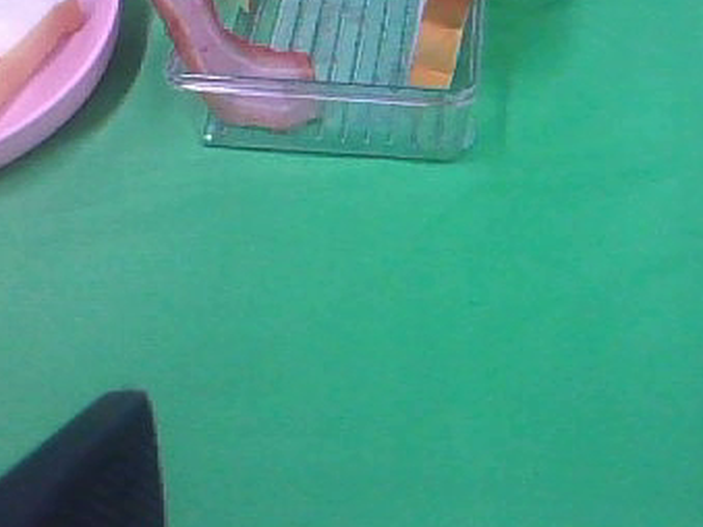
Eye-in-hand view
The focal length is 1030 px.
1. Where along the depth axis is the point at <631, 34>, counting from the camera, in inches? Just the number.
19.8
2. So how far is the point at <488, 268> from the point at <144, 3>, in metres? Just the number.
0.233
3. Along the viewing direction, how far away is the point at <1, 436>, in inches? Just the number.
15.5
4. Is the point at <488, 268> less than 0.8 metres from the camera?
Yes
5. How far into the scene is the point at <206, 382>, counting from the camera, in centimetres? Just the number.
40.3
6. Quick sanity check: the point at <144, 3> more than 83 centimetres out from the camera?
No
